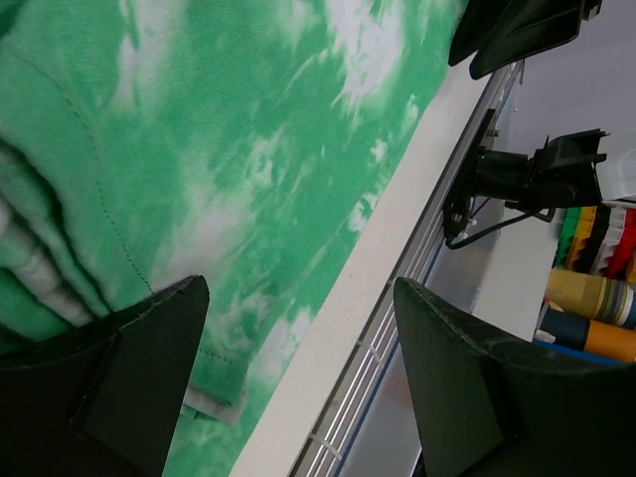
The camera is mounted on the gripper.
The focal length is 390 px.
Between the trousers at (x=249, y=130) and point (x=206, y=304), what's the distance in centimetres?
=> Approx. 6.7 centimetres
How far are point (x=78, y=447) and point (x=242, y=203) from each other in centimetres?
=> Approx. 9.5 centimetres
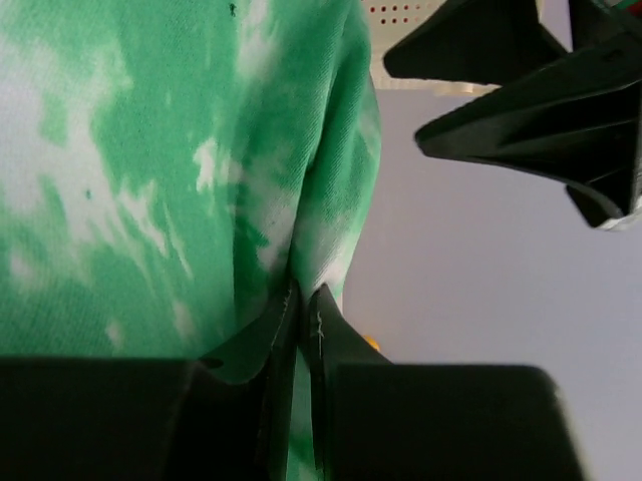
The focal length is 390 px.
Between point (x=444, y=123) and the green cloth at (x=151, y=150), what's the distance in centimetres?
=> Approx. 11.5 centimetres
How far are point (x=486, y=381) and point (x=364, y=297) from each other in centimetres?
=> Approx. 67.4 centimetres
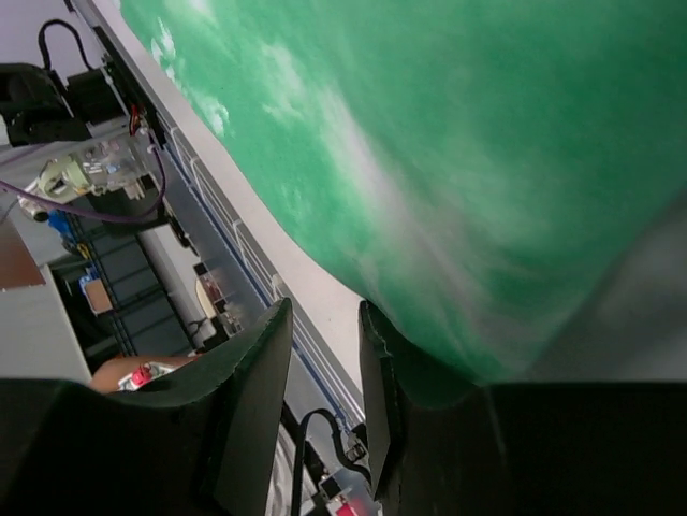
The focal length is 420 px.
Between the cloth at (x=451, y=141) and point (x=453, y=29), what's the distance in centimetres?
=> Approx. 1.9 centimetres
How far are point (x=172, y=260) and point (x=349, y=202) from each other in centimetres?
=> Approx. 291.1 centimetres
